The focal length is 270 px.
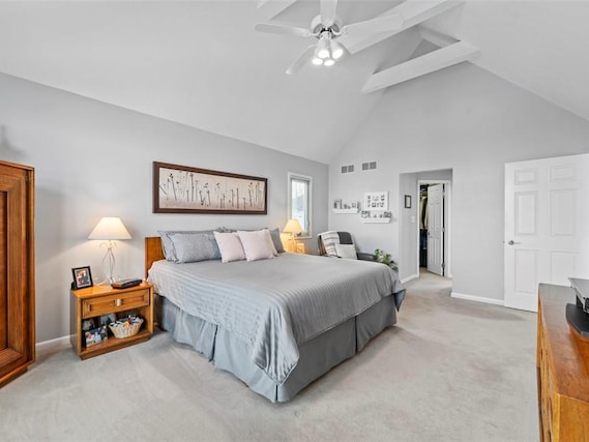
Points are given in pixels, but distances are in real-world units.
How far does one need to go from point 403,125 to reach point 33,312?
5.48 meters

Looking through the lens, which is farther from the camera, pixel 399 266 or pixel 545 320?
pixel 399 266

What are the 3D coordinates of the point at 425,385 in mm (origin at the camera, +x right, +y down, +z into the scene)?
(962, 1210, 2070)

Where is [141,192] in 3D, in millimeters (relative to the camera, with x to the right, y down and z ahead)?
(-1791, -340, 3125)

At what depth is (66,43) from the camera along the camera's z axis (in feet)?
7.42

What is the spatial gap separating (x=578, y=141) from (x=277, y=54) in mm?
3852

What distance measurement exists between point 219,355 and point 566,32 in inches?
151

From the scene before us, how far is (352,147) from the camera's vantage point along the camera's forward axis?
5664 millimetres

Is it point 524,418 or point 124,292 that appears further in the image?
point 124,292

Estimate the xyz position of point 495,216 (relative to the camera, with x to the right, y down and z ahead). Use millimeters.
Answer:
(2902, -62, 4125)

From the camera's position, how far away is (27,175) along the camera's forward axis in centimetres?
206

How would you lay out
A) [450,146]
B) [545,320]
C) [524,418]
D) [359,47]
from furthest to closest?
[450,146] > [359,47] > [524,418] > [545,320]

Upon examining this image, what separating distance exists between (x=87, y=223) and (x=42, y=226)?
0.35 metres

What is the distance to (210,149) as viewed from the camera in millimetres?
3824

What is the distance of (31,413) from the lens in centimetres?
163

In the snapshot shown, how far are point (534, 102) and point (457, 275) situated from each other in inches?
102

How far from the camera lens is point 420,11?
9.04ft

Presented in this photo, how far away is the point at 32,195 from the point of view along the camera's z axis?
81.4 inches

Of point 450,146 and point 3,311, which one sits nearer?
point 3,311

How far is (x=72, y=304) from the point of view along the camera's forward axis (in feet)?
7.97

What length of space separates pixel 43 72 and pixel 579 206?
19.3 ft

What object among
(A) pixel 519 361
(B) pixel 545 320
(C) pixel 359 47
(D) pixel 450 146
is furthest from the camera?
(D) pixel 450 146

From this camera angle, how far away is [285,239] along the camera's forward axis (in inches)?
190
